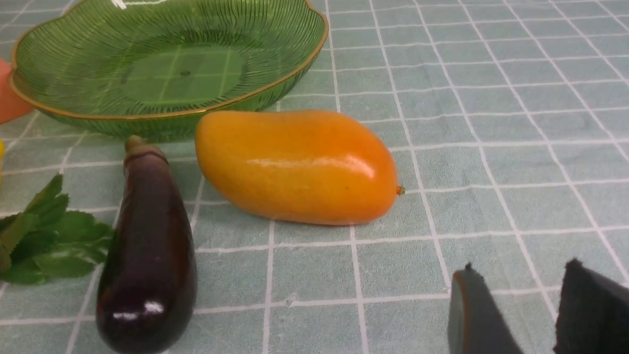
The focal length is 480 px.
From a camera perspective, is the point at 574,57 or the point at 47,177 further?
the point at 574,57

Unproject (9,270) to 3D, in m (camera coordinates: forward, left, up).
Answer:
(0.267, 0.165, -0.051)

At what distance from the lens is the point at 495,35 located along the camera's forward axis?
1.487ft

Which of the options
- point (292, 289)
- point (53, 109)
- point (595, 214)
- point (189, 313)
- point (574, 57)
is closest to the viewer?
point (189, 313)

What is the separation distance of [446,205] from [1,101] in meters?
0.34

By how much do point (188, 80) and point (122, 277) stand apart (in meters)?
0.24

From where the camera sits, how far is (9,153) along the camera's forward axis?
357 mm

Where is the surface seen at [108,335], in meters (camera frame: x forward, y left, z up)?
(0.202, 0.085, -0.065)

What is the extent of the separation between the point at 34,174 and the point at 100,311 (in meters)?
0.18

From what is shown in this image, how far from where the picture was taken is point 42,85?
0.38 m

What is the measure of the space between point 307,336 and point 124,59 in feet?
1.07

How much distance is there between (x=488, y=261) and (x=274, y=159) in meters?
0.13

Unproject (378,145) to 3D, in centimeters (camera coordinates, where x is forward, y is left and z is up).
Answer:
(27.1, -3.6, 1.8)

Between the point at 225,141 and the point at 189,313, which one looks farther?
the point at 225,141

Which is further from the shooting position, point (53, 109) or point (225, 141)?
point (53, 109)

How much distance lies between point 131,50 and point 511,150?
0.34 meters

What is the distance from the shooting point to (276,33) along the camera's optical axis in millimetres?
453

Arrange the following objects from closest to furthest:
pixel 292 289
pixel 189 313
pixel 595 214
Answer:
pixel 189 313, pixel 292 289, pixel 595 214

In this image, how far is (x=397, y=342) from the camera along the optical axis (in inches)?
9.09

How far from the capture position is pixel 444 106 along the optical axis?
37.6 centimetres

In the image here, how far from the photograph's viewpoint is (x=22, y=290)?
267 mm

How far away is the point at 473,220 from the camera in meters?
0.29

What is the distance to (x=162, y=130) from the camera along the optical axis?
333 millimetres
